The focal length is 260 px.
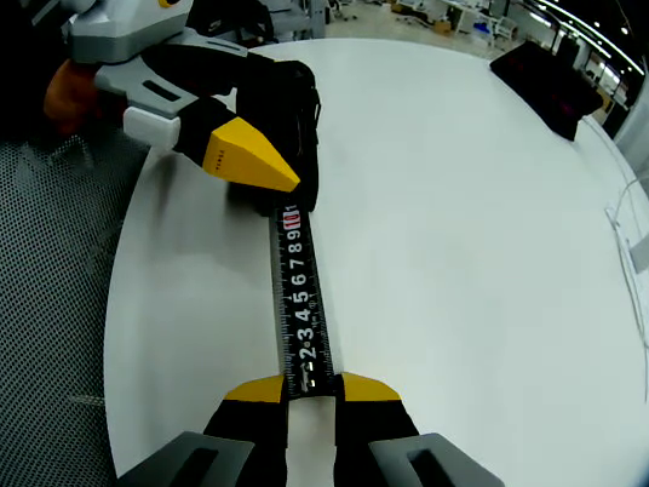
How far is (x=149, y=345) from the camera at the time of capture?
129 mm

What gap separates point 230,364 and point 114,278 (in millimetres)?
121

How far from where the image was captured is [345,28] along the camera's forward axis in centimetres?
191.1

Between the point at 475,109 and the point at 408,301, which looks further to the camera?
the point at 475,109

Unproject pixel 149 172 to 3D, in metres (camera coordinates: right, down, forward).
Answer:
(-0.168, -0.070, 0.200)

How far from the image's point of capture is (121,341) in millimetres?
129

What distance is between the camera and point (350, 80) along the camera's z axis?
0.258m

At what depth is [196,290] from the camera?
0.485ft

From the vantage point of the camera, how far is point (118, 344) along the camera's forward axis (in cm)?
12.7

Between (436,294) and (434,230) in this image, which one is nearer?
(436,294)

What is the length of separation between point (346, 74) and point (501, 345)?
1.044 ft

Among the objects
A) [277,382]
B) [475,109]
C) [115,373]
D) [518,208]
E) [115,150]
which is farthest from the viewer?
[475,109]

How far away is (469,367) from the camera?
0.405 feet

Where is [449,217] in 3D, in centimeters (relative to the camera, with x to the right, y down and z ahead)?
(9.1, -1.9, 17.0)

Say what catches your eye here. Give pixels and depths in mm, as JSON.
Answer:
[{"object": "case", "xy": [281, 120], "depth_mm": 143}, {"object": "blade", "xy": [296, 303], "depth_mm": 121}]

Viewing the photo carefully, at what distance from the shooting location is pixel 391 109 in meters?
0.228

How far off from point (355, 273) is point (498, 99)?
338 millimetres

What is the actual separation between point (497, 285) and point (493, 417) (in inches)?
3.51
